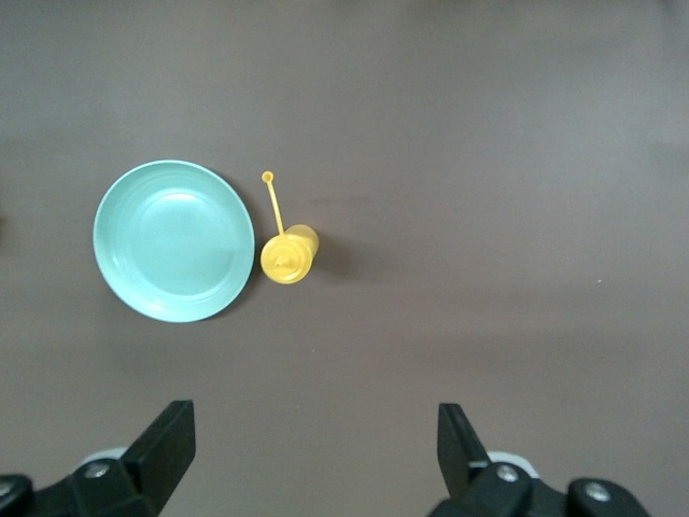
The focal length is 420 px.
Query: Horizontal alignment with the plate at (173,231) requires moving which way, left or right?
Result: In the photo, the plate at (173,231) is found to the left of the gripper.
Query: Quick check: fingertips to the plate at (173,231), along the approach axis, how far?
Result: For the fingertips to be even with the plate at (173,231), the arm must advance 371 millimetres.
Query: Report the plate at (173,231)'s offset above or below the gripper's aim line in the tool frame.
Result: To line the gripper up with the plate at (173,231) in its own frame, it must move 54 millimetres up.
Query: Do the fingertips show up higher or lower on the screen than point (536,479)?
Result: In the camera image, the fingertips appear higher than point (536,479).
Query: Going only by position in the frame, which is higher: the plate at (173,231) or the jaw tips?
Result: The plate at (173,231) is higher in the frame.
